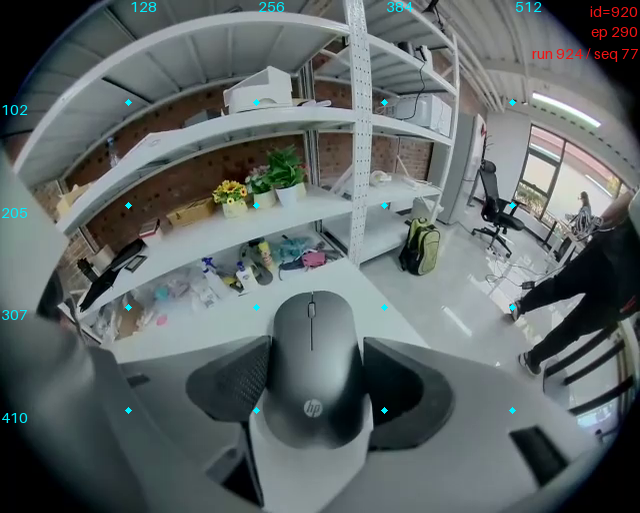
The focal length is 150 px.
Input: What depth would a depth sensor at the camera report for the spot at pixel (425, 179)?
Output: ~178.5 cm
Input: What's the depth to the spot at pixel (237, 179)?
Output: ~95.7 cm
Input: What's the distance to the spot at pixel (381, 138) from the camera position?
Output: ~119.8 cm
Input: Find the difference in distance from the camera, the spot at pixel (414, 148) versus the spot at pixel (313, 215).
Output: ~70.2 cm
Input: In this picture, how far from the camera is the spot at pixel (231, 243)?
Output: ~60.9 cm
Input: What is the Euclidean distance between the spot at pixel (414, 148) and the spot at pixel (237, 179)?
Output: ~200.2 cm
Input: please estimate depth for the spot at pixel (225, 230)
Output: ~62.3 cm
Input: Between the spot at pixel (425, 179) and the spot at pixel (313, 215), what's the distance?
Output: ~219.1 cm
